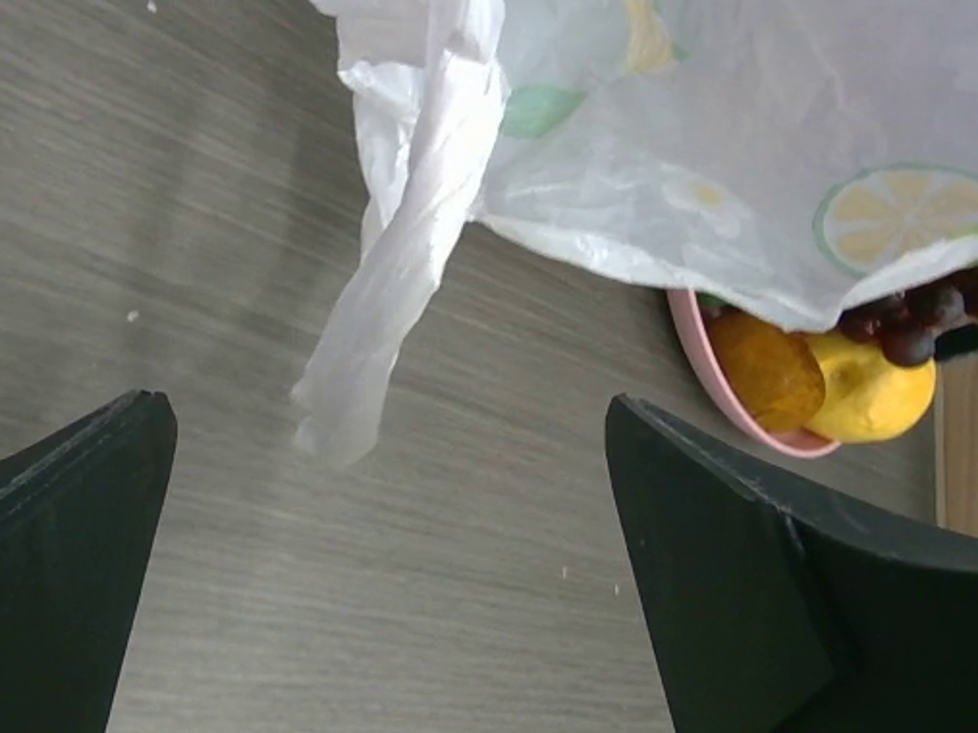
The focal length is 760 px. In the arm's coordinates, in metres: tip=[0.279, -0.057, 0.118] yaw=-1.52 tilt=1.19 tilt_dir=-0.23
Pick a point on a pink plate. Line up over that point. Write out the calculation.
Pink plate: pixel (803, 442)
Going straight down, the gripper lands at: (193, 447)
Gap right in the picture: about 0.321 m
Gap up in the picture: about 0.013 m
Picture right, in the arm's axes = (cos(yaw), sin(yaw)) = (cos(-1.52), sin(-1.52)) = (0.051, -0.999)
Picture up, in the arm's axes = (-sin(yaw), cos(yaw)) = (0.999, 0.051)
Move = gap right * picture right + gap up * picture up = 0.321 * (0.051, -0.999) + 0.013 * (0.999, 0.051) = (0.029, -0.320) m
Goal = tip + move = (0.279, -0.057) + (0.029, -0.320) = (0.308, -0.377) m
Distance to move = sqrt(0.029^2 + (-0.320)^2) = 0.321 m
Lined up before moving (within 0.02 m)? 0.321 >= 0.02, so no
